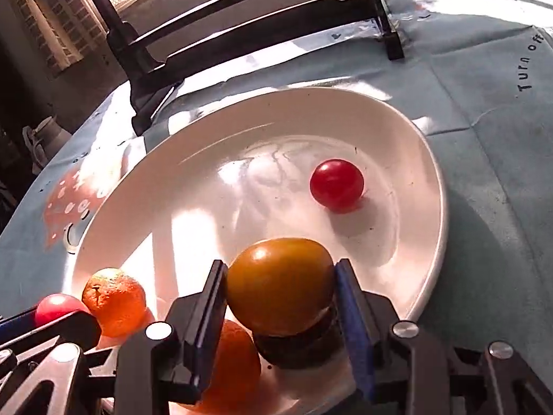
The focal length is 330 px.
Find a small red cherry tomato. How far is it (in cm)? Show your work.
Pixel: (337, 184)
Opposite edges: (312, 174), (362, 196)
Size in pixels = sqrt((362 - 312)^2 + (196 - 174)^2) = 55 px
Real size: about 3.1 cm
Depth = focal length * real size / size in pixels = 330 * 3.1 / 55 = 18.6 cm
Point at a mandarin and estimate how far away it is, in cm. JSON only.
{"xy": [114, 301], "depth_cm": 16.3}
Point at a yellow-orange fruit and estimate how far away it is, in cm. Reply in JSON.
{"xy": [280, 283], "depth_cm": 10.2}
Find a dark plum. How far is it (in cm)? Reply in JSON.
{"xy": [301, 347], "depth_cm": 11.7}
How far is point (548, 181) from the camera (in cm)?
13.9
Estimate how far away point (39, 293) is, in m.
0.253
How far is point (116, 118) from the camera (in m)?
0.509
